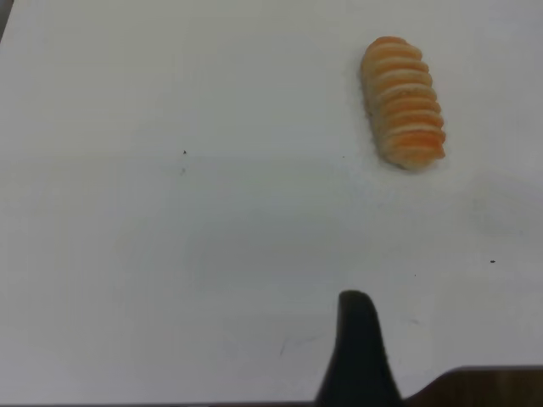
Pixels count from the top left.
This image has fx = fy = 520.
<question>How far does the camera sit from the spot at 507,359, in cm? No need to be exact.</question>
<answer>Approximately 41 centimeters</answer>
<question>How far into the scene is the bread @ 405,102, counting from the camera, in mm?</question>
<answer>Approximately 480 millimeters</answer>
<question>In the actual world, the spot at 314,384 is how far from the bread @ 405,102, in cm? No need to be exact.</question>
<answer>Approximately 26 centimeters</answer>
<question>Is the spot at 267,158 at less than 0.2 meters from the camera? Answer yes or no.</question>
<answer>No</answer>
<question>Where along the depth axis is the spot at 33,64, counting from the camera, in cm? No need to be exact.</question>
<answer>Approximately 54 centimeters</answer>
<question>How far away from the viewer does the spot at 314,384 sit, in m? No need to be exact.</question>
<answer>Approximately 0.40 meters</answer>
